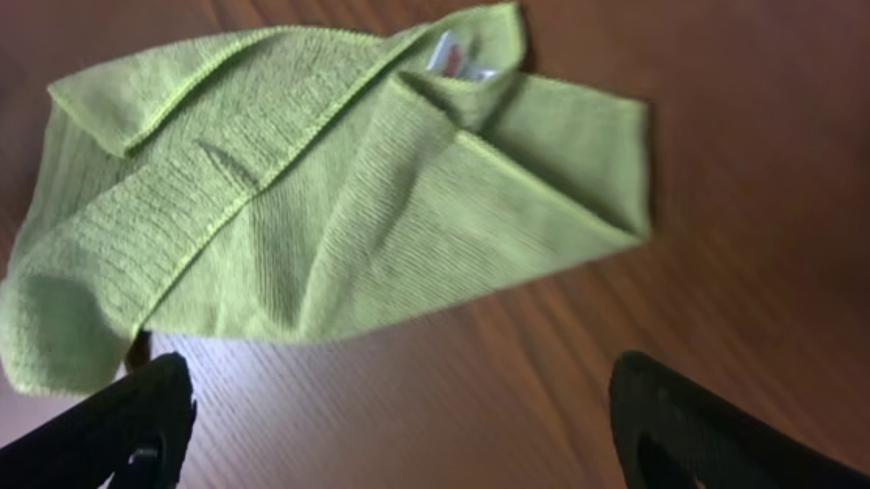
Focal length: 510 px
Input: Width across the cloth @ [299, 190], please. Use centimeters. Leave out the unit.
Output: 15.2
